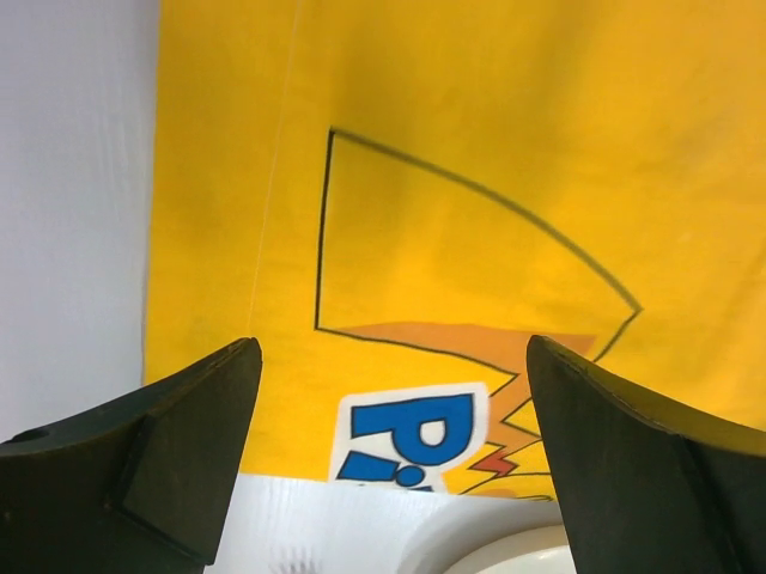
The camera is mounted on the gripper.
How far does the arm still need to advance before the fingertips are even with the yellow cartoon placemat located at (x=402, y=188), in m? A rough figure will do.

0.07m

